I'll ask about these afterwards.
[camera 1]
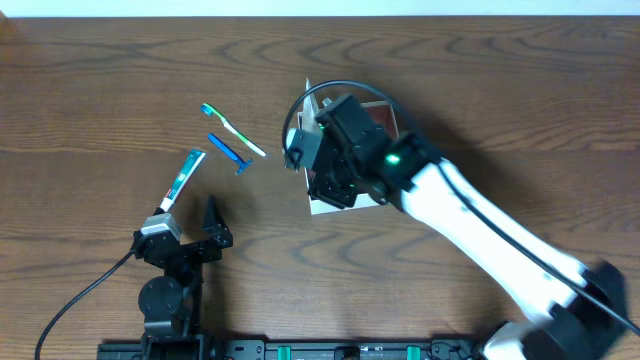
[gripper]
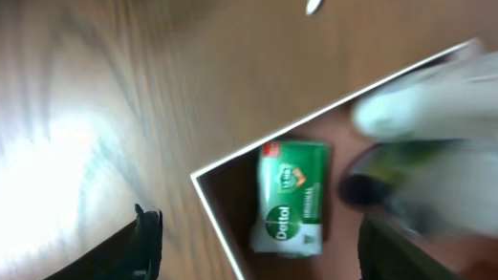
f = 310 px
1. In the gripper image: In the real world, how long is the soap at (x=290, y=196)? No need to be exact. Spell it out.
Nine centimetres
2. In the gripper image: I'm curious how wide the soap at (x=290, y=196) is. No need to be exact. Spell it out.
Five centimetres
